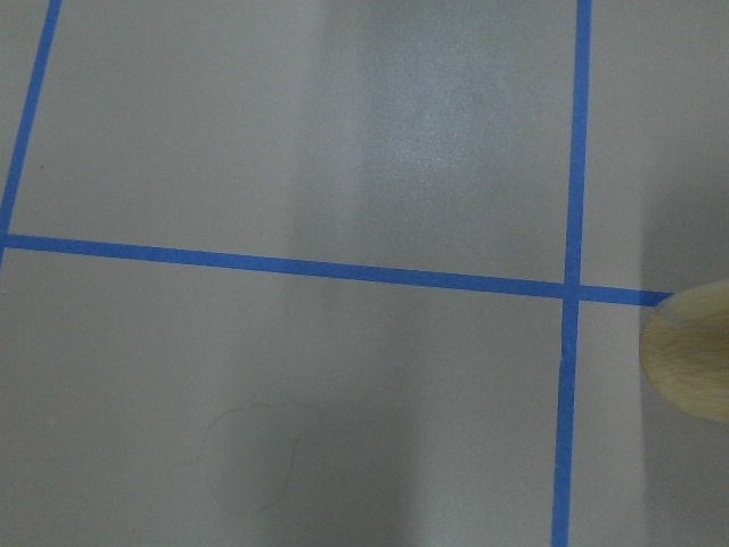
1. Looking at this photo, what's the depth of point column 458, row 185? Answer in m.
Approximately 0.358 m.
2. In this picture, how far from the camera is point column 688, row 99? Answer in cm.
Its depth is about 35.5 cm.
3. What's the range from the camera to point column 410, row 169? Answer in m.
Approximately 0.362 m.
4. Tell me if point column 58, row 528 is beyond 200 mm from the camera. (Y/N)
Y
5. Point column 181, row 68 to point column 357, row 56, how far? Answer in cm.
Straight line: 13.0 cm.
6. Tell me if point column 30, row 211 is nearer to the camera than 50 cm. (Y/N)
Y
